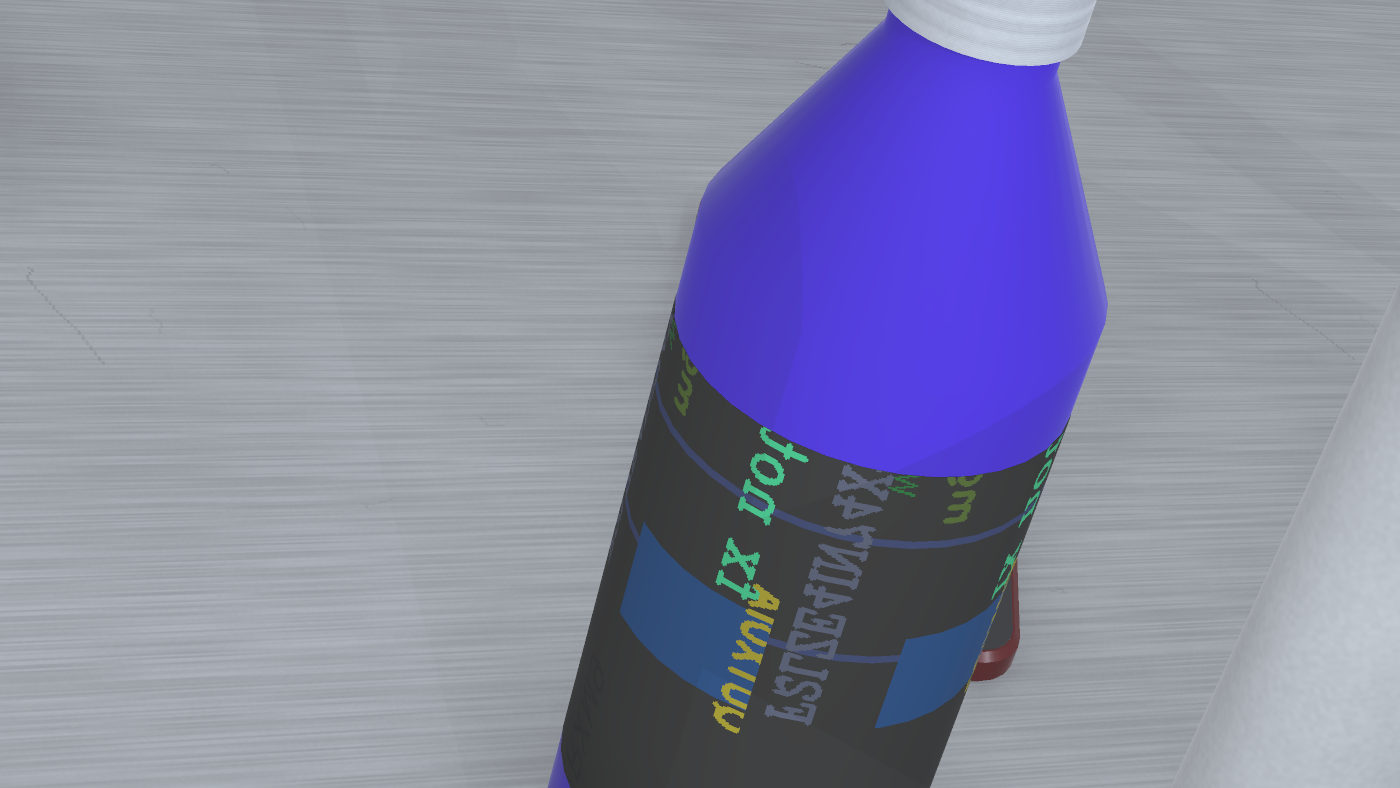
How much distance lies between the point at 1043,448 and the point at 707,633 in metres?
0.060

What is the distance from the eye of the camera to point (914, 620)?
1.328 ft

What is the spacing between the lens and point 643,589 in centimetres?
41.9

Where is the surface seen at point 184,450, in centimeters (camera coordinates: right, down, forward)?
(-10.3, 1.1, 52.5)

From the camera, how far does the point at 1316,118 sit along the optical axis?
2.495 feet

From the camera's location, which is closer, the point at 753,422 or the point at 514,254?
the point at 753,422

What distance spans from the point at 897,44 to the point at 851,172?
1.9 centimetres

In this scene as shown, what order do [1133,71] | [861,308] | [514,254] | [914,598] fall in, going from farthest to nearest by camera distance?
[1133,71]
[514,254]
[914,598]
[861,308]

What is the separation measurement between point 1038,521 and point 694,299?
7.67 inches

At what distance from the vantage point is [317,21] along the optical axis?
26.64 inches

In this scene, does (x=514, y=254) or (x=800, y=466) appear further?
(x=514, y=254)

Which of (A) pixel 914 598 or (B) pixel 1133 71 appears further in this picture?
(B) pixel 1133 71

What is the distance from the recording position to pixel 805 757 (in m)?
0.418

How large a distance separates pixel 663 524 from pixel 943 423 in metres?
0.053

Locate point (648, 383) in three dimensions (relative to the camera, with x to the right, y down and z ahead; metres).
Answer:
(-0.011, -0.002, 0.579)

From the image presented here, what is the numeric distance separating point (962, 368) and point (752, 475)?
38 millimetres

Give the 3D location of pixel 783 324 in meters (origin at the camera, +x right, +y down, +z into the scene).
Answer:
(0.012, -0.010, 0.378)

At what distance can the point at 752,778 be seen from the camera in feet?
1.383

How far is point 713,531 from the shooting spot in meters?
0.401

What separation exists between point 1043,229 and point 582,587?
0.556ft

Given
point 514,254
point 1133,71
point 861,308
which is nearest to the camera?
point 861,308

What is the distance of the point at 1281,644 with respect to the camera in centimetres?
22.1

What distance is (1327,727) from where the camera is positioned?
0.221 metres
